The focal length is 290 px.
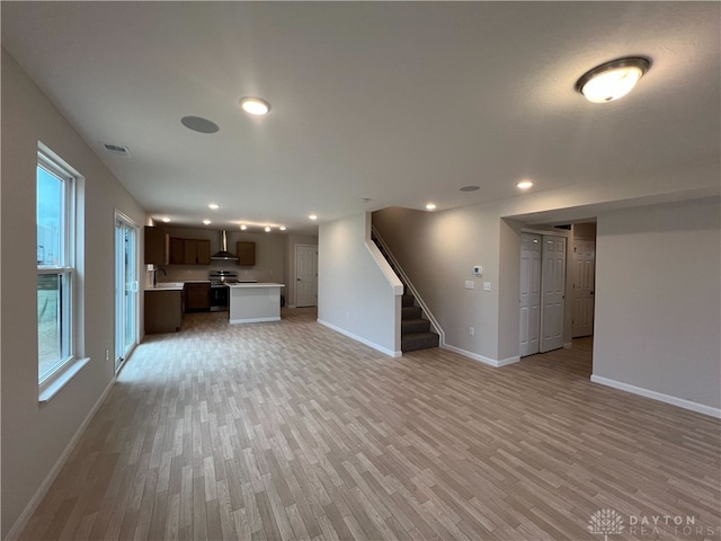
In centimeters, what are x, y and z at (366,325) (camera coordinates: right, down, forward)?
(12, 102, 548)

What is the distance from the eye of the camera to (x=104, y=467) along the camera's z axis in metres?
2.02

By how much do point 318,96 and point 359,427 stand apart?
2.54m

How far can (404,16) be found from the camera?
113 cm

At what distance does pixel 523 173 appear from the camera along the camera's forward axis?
299 centimetres

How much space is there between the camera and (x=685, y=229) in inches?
120

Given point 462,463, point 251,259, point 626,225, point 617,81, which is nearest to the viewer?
point 617,81

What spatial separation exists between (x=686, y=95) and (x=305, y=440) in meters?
3.32

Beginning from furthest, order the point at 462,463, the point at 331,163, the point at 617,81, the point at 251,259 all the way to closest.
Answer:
the point at 251,259 → the point at 331,163 → the point at 462,463 → the point at 617,81

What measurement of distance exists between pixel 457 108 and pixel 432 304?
4.17 metres

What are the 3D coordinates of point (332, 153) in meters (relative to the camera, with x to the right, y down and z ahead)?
(-0.24, -1.01, 2.57)

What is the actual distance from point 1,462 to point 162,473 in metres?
0.82

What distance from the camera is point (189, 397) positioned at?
10.2 feet

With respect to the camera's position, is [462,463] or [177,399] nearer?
[462,463]

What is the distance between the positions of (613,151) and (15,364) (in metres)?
4.19

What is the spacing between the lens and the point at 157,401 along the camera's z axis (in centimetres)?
301

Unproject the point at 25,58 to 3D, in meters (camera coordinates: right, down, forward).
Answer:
(-1.62, -1.03, 1.42)

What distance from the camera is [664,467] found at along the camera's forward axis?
211 cm

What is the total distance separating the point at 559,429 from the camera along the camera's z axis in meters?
2.58

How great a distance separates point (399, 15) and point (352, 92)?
55cm

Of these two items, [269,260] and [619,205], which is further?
[269,260]

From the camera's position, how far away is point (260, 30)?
1.22 metres

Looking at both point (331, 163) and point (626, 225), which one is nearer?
point (331, 163)
